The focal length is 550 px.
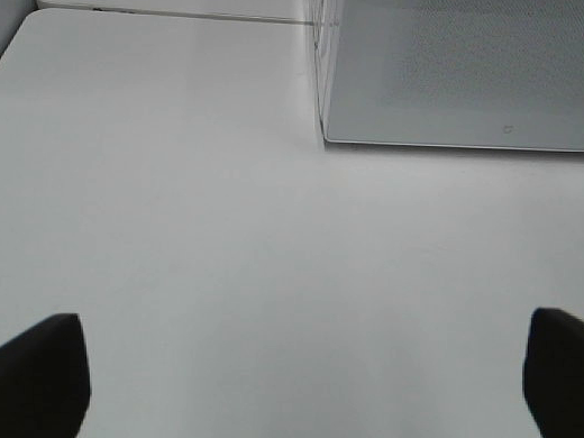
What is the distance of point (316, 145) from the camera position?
1.857ft

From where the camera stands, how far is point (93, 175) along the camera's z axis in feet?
1.726

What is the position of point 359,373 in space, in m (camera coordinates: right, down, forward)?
(0.048, 0.109, 0.392)

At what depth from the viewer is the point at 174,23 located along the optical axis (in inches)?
28.77

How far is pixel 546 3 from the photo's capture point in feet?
1.467

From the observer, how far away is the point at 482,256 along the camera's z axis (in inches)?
18.36

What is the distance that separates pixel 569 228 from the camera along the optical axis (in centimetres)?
49.2

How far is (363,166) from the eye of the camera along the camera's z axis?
0.540 metres

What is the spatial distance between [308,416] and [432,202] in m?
0.235

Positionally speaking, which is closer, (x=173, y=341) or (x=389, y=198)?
(x=173, y=341)

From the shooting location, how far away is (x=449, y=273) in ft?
1.484

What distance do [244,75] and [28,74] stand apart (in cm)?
24.1

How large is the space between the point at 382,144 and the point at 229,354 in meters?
0.274

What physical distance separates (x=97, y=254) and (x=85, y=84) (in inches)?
10.04

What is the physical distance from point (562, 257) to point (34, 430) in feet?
1.509

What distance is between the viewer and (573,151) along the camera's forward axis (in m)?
0.558

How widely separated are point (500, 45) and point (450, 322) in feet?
0.796

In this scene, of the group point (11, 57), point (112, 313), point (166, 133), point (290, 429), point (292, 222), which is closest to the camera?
point (290, 429)

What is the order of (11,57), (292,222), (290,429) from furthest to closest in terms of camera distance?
(11,57), (292,222), (290,429)

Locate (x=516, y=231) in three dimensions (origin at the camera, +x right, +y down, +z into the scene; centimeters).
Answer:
(19.9, 1.1, 48.8)

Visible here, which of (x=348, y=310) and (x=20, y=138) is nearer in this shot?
(x=348, y=310)

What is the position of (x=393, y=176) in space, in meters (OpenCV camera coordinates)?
(0.098, -0.041, 0.533)
